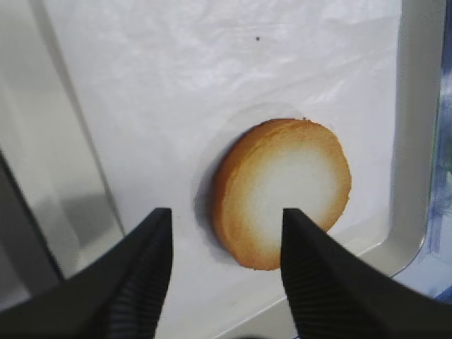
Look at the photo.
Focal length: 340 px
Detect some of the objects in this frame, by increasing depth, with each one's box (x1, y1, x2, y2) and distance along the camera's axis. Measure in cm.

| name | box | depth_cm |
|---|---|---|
| white parchment paper | [46, 0, 400, 338] | 16.9 |
| round golden-brown bread | [212, 119, 351, 270] | 19.7 |
| white baking tray | [28, 1, 444, 338] | 22.9 |

